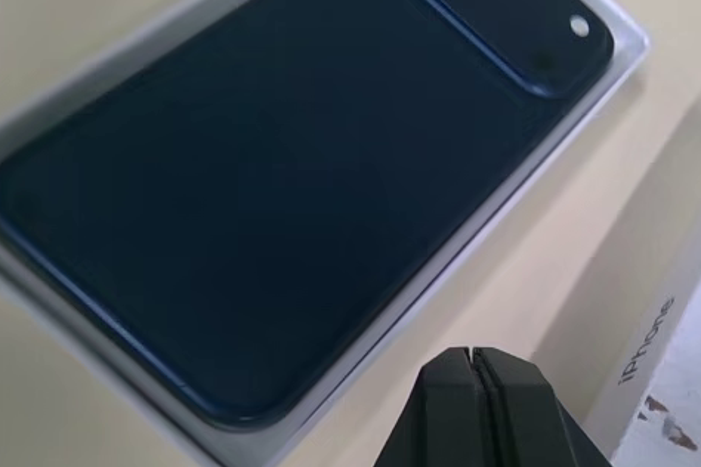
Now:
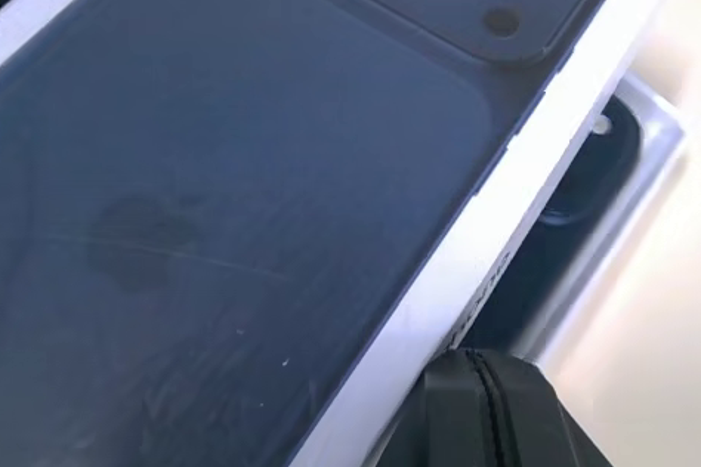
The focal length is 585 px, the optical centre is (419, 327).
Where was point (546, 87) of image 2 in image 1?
moved
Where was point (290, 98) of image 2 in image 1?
out of view
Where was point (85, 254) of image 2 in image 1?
out of view
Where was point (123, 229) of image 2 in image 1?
out of view
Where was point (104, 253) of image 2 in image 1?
out of view
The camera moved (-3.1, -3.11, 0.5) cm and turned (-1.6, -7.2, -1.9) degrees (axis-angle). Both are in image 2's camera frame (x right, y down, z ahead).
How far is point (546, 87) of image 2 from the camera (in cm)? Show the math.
Same point in image 1: it moved, so can't triangulate
Depth by eye: about 10.3 cm
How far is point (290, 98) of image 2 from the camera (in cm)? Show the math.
Same point in image 1: out of view, so can't triangulate
Depth by eye: about 9.8 cm
